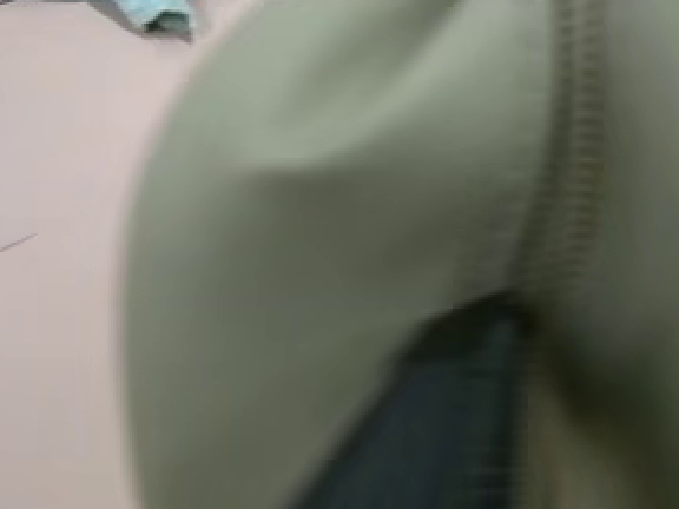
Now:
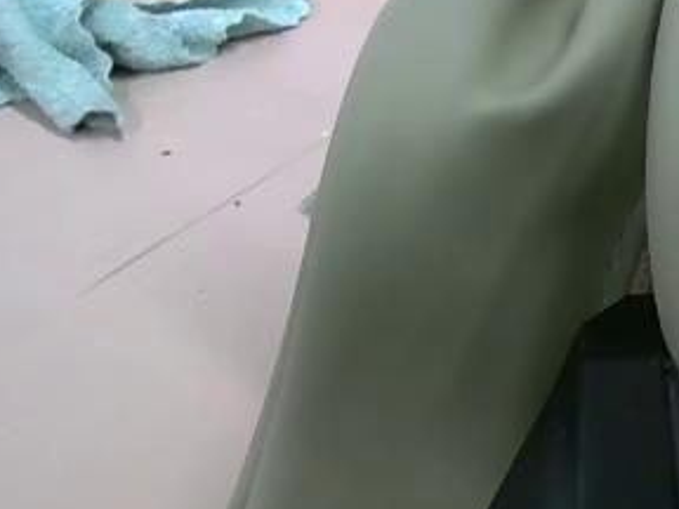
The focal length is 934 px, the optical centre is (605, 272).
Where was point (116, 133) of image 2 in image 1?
[187, 35]
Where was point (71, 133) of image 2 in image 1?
[144, 31]
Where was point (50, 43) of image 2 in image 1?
out of view
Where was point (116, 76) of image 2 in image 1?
out of view
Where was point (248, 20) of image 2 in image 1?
out of view
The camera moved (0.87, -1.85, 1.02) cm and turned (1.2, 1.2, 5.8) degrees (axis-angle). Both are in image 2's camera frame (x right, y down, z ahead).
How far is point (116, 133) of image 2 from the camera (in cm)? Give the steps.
Same point in image 1: (187, 35)
Lens distortion: small
Corrected for the turn = (187, 35) rotated by (-1.2, -1.2, -5.8) degrees = (144, 98)
Disparity in y = 98 - 133 = -35 px
Pixels from centre = 98 - 272 = -174 px
Depth = (focal length × move down - pixels from centre × move ahead) / disparity = (934 × (-1.85) - (-174) × 1.02) / (-35) = (-1727.9 - (-177.48)) / (-35) = -1550.42 / (-35) = 44.3 cm
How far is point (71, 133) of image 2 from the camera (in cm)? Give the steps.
Same point in image 1: (144, 31)
Lens distortion: too large to triangulate
Depth ≈ 43.7 cm
